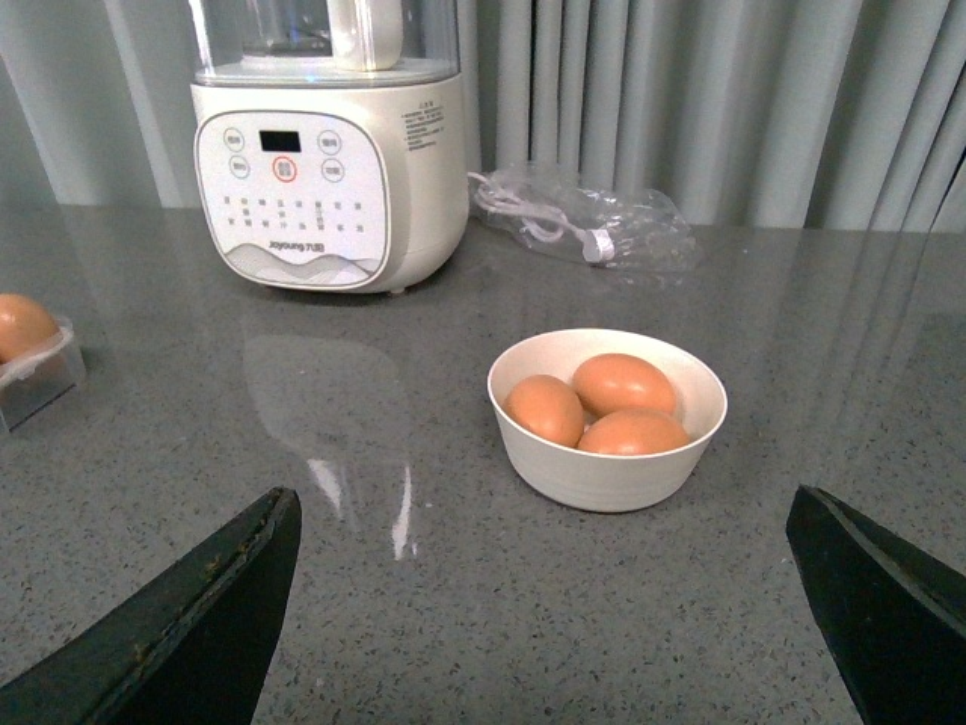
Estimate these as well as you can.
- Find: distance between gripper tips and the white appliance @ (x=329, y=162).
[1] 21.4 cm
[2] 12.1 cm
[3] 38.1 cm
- [3] 38.1 cm
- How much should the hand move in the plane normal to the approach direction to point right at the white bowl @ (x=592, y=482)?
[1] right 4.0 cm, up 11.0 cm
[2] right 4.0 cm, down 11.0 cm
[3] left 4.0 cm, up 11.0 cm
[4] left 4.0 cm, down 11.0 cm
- [2] right 4.0 cm, down 11.0 cm
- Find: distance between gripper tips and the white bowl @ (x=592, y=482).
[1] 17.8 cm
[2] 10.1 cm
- [1] 17.8 cm
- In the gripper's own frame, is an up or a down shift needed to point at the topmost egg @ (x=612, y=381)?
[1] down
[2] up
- [1] down
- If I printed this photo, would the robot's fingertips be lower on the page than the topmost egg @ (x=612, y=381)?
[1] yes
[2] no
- [1] yes
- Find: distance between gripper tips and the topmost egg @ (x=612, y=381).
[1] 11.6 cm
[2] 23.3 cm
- [2] 23.3 cm
